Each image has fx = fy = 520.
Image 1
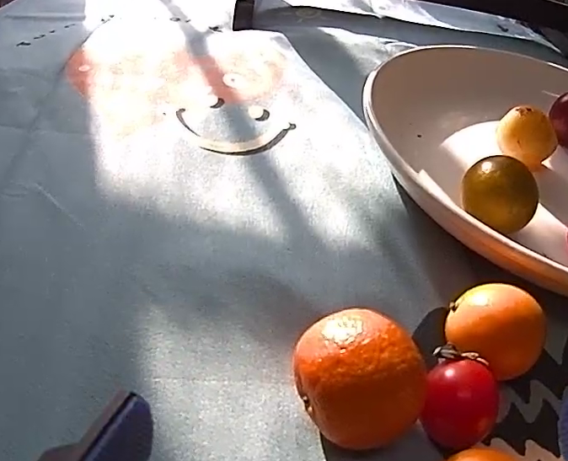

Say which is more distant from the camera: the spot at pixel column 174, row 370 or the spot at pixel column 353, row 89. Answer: the spot at pixel column 353, row 89
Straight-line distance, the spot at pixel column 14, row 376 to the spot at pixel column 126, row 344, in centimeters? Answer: 4.8 cm
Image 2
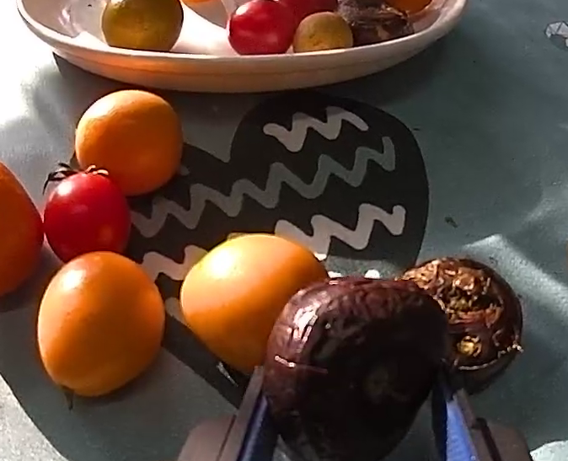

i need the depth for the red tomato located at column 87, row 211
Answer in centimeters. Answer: 15.6 cm
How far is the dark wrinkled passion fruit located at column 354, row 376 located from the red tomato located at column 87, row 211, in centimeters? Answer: 9.9 cm
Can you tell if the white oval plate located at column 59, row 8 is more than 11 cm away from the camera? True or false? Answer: true
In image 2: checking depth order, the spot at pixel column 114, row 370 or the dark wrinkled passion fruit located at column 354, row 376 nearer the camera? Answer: the dark wrinkled passion fruit located at column 354, row 376
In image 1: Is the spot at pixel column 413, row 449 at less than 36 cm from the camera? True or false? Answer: true
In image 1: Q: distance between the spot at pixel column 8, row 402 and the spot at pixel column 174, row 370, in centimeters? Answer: 6.7 cm
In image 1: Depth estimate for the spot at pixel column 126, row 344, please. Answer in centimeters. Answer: 19.1 cm
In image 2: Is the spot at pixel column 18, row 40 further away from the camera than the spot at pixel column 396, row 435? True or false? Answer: true
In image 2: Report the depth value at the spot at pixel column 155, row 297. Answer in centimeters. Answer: 13.7 cm
